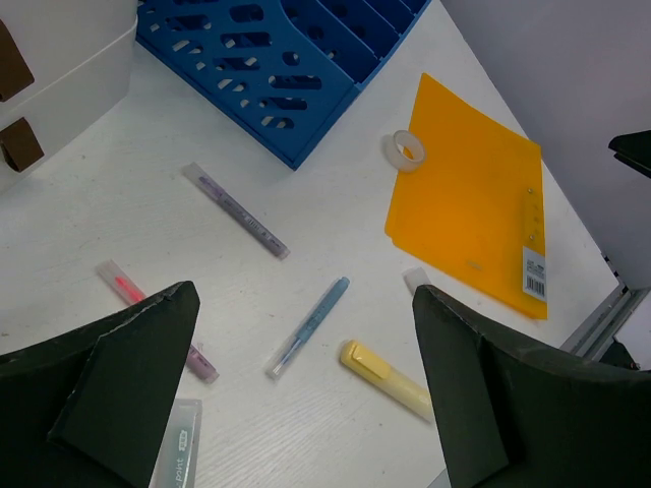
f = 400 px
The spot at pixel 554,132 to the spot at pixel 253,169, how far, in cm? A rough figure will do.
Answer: 60cm.
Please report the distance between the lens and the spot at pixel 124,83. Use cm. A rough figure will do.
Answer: 34cm.
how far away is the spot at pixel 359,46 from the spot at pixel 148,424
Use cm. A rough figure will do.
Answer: 34cm.
